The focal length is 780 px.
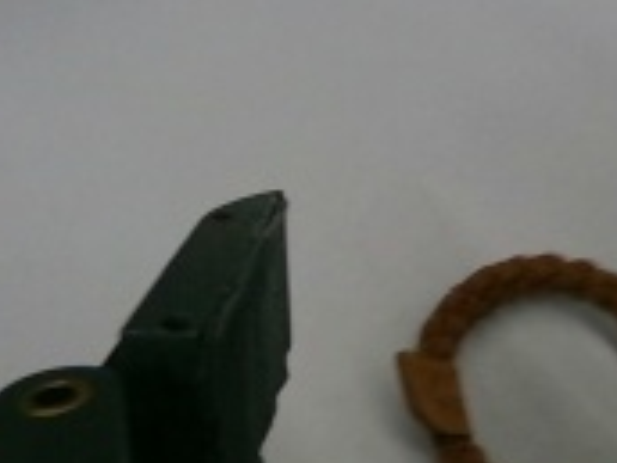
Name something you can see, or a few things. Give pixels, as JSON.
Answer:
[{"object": "brown ring", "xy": [550, 400]}]

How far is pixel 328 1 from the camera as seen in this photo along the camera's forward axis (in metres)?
0.217

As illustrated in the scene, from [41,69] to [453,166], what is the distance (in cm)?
11.5

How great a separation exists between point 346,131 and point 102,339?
0.237ft

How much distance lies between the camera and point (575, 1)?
0.663 feet

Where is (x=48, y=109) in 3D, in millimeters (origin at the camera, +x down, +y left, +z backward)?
(-32, 66, -209)

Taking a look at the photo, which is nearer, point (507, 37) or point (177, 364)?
point (177, 364)

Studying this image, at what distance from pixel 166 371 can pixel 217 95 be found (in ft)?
0.458

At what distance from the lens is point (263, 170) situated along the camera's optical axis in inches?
7.36

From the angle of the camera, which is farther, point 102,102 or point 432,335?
point 102,102

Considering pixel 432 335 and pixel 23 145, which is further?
pixel 23 145

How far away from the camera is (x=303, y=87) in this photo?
20.0 centimetres

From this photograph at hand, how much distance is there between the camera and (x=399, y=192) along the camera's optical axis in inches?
6.98

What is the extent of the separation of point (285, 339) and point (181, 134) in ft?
0.348

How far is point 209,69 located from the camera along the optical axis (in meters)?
0.209

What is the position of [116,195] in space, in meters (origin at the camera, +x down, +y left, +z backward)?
(-0.009, 0.044, -0.190)

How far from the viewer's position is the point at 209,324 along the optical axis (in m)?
0.074

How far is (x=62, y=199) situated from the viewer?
192 mm
